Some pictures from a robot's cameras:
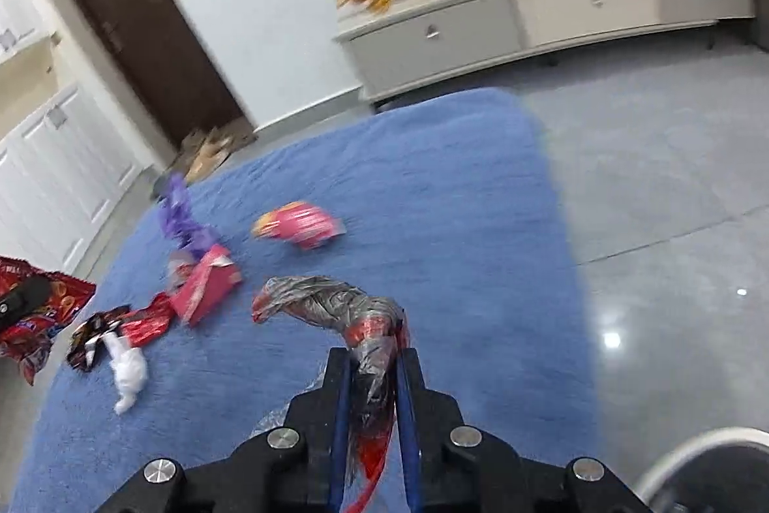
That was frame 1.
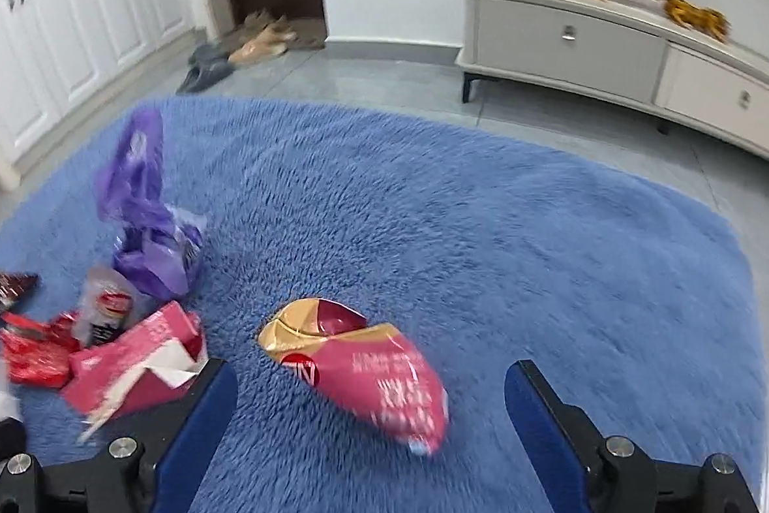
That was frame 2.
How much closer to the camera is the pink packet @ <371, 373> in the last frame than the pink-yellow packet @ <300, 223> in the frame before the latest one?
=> 19.6 centimetres
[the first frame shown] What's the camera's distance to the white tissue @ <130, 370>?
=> 29.7 centimetres
